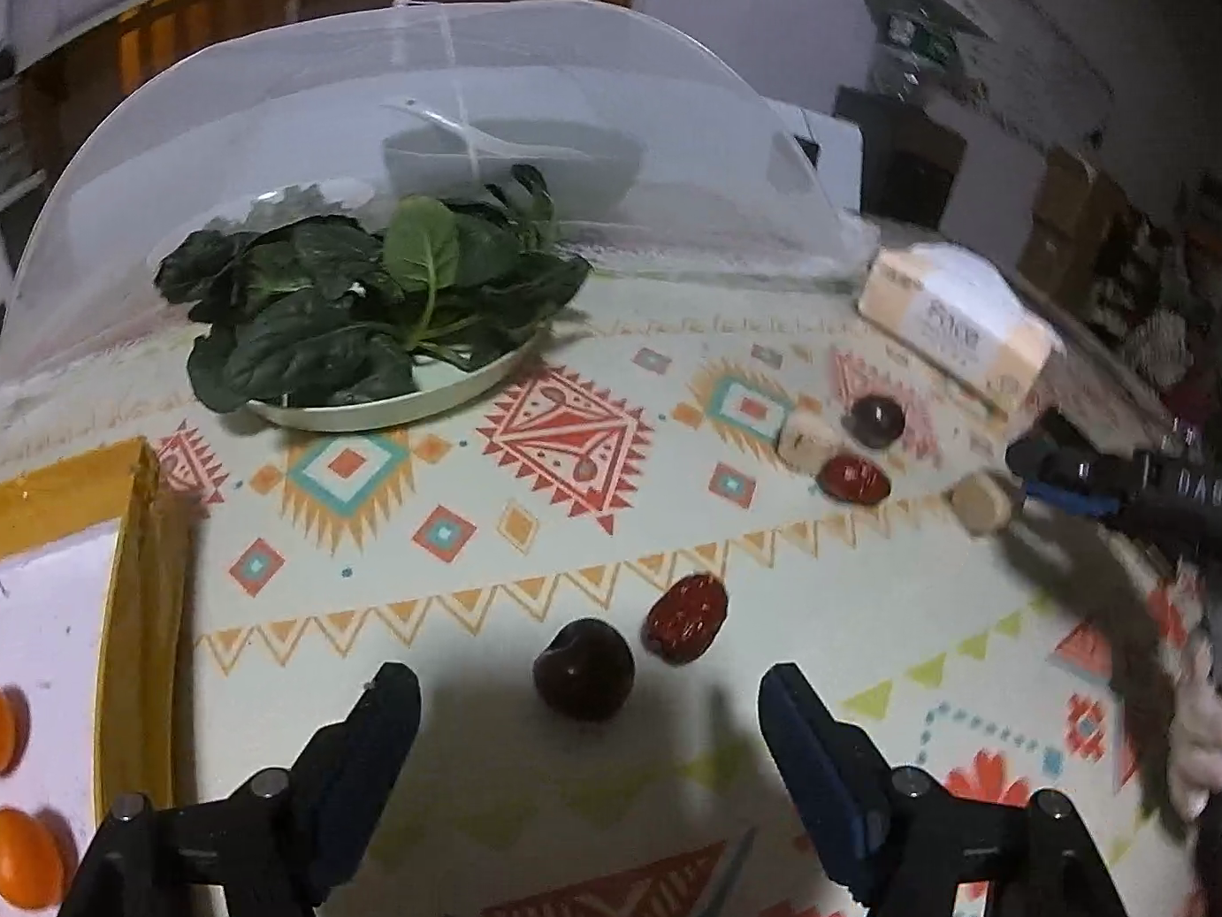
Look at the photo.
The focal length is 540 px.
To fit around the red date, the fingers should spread 0.021 m.
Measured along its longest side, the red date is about 0.031 m.
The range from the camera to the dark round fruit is 0.135 m.
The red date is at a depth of 0.154 m.
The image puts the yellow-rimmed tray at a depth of 0.129 m.
